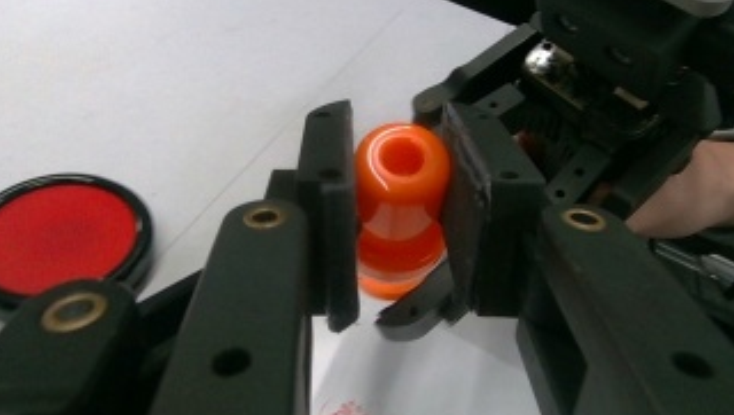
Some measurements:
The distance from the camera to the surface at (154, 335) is 7 cm.
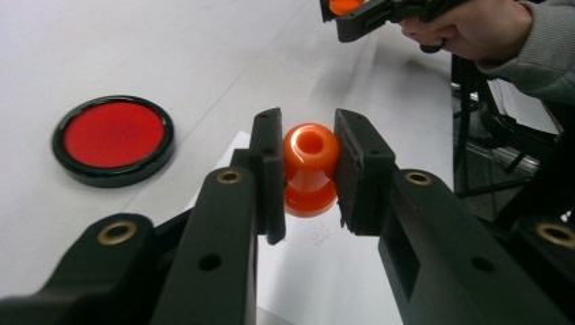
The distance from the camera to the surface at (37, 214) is 16 cm.
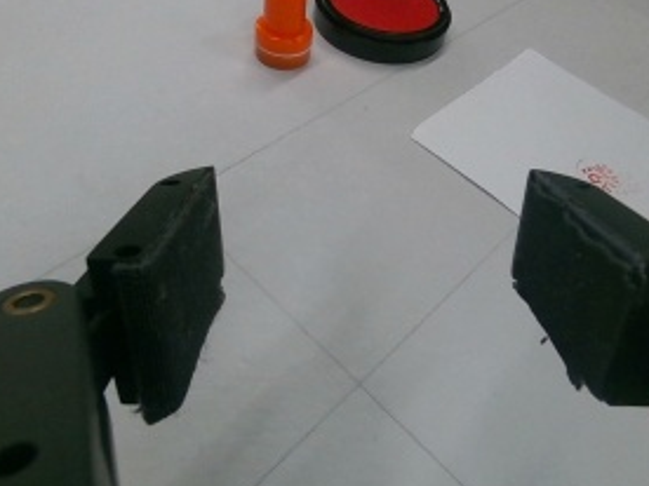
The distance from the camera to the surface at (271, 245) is 18 cm.
